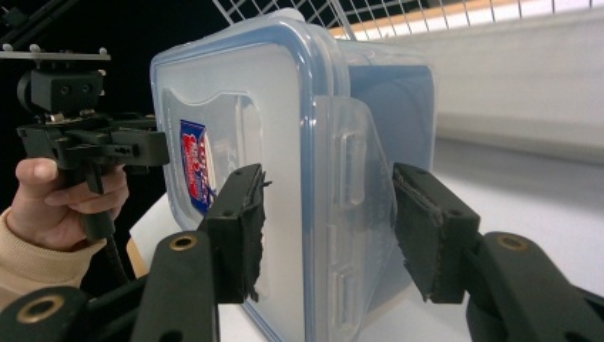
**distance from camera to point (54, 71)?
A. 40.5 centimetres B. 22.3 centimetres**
B

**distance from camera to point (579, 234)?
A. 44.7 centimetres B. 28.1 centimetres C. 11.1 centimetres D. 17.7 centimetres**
D

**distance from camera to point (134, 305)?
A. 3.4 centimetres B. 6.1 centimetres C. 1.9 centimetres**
B

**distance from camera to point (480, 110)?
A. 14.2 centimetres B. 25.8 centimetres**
B

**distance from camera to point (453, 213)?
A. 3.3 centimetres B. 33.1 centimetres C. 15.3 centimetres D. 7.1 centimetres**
D

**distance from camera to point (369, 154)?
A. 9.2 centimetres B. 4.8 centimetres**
A

